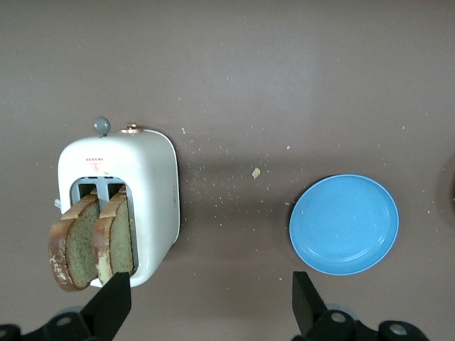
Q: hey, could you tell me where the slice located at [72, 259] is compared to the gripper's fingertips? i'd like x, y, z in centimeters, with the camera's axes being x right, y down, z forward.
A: [-17.6, 4.0, 15.9]
